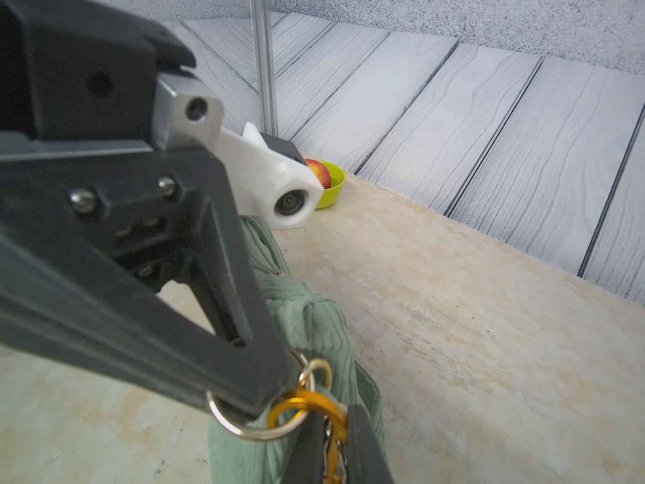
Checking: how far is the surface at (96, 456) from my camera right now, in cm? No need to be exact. Around 22cm.
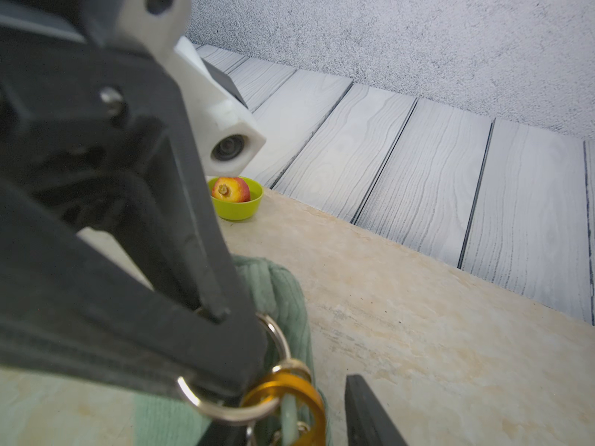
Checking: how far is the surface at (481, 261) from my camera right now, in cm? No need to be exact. Around 47cm.
